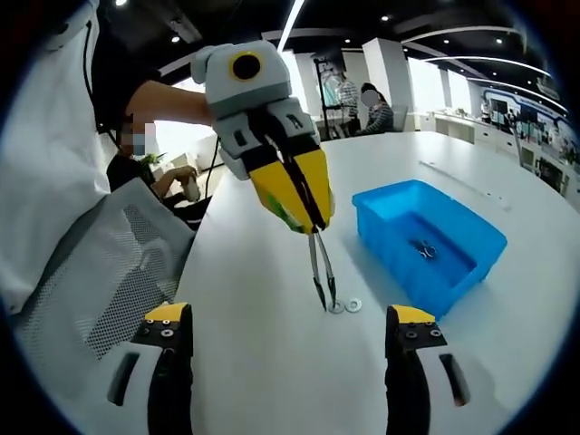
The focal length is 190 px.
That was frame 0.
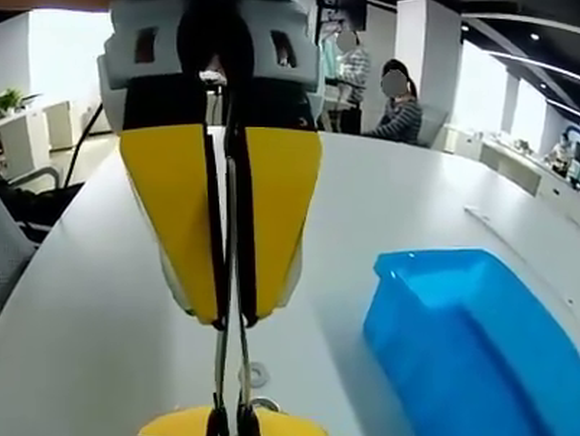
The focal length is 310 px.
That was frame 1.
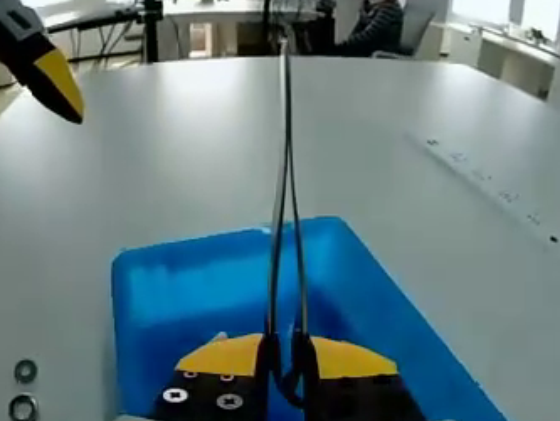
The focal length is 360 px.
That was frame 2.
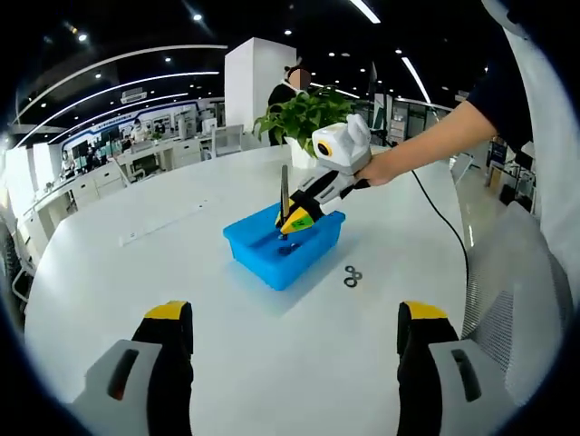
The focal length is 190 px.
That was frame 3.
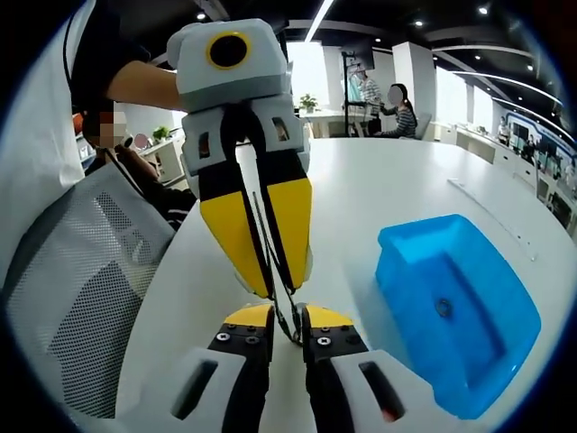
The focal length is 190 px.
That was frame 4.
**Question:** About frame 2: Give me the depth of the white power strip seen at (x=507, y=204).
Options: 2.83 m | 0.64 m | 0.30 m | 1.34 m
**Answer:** 0.30 m

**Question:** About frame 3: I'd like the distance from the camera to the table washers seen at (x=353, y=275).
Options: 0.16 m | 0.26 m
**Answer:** 0.26 m

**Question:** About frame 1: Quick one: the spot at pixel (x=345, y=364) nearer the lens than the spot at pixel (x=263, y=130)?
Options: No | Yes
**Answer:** No

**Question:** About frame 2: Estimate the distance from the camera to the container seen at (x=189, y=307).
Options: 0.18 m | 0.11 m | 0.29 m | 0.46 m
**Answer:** 0.18 m

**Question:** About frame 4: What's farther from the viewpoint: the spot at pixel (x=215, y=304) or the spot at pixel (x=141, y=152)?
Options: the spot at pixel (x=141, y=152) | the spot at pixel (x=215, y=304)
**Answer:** the spot at pixel (x=141, y=152)

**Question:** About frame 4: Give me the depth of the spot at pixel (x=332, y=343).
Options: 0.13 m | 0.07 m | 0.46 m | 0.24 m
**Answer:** 0.07 m

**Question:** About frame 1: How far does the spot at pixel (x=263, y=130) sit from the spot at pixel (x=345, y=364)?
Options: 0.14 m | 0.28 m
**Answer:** 0.14 m

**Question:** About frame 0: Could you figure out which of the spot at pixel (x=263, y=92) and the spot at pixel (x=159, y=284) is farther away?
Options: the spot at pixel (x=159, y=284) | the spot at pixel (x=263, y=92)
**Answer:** the spot at pixel (x=159, y=284)

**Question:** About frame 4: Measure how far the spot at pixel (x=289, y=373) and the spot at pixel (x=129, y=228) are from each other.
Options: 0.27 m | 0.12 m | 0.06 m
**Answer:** 0.27 m

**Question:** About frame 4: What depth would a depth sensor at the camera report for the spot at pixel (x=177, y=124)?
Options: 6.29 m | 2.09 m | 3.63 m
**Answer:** 3.63 m

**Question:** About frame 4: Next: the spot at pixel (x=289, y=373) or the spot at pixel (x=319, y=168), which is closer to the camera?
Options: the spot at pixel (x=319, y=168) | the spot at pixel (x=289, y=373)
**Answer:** the spot at pixel (x=289, y=373)

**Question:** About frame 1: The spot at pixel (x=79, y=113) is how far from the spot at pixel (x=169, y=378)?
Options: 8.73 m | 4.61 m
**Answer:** 4.61 m

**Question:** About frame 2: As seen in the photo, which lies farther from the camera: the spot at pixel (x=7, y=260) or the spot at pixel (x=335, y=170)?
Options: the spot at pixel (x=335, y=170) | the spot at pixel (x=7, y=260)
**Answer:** the spot at pixel (x=335, y=170)

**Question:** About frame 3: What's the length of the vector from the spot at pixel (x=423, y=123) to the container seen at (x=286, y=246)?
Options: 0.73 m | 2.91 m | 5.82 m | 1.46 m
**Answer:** 5.82 m

